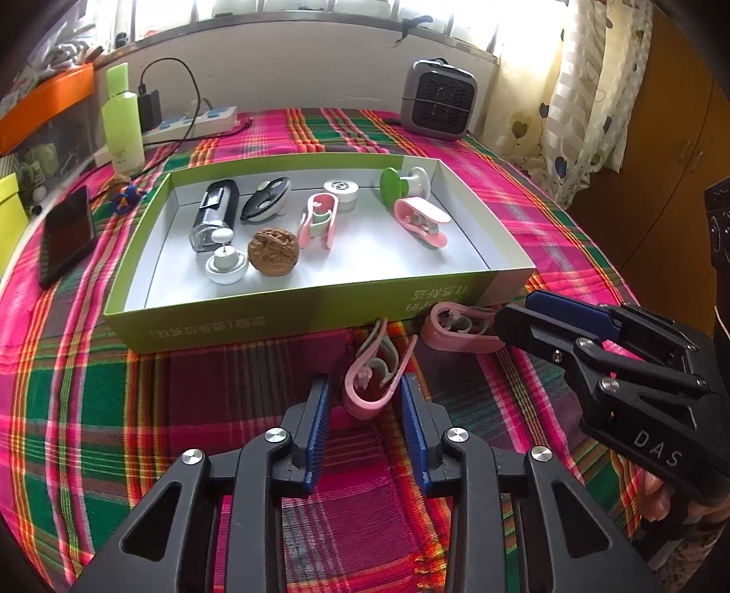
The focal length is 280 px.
- Distance between the shallow green cardboard box near (255, 319) and point (512, 100) please
I need it in mm. Roughly is fine.
- 757 mm
- Which is the closer of the two, the pink-and-green plaid cloth near (136, 410) or point (254, 137)?
- the pink-and-green plaid cloth near (136, 410)
- Say the depth of the pink plastic clip near (372, 381). I need it in mm. Roughly is fine.
- 127 mm
- What's the straight distance from the pink plastic clip near (372, 381) over to point (491, 396) in mm? Roughly is fine.
- 67 mm
- How far from the camera would you say the shallow green cardboard box near (255, 319) is in mm? Roughly is fine.
- 118 mm
